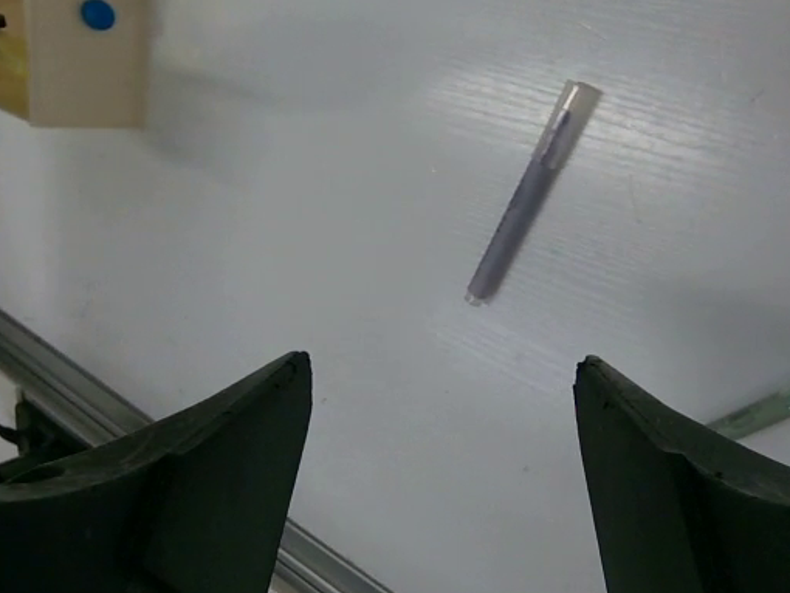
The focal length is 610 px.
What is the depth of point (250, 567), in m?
0.108
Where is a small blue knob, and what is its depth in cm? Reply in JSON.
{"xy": [98, 14], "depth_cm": 38.7}
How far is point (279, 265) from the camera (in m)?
0.395
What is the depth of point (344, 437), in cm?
39.4
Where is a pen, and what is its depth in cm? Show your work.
Location: (580, 99)
Edge pixels: (476, 304), (586, 84)
Size in the image = √((586 − 476)² + (304 − 84)²) = 246 px
Real size ≈ 11.9 cm
Distance = focal length × real size ÷ size in the image = 610 × 11.9 ÷ 246 = 29.5 cm
